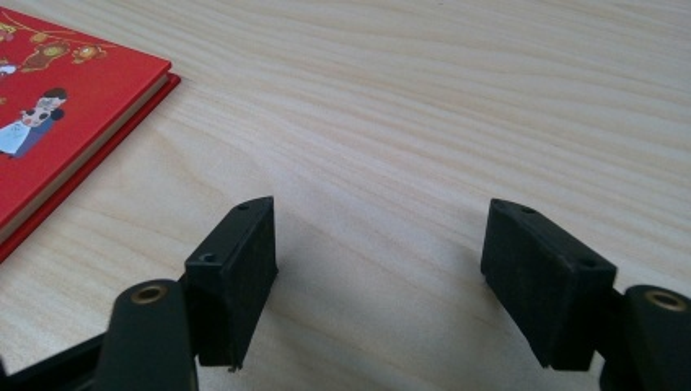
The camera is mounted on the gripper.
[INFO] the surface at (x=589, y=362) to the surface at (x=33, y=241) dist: 0.151 metres
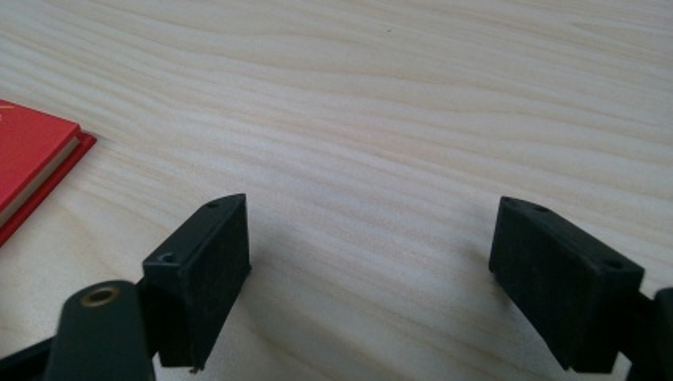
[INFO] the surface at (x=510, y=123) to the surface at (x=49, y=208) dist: 0.166 metres
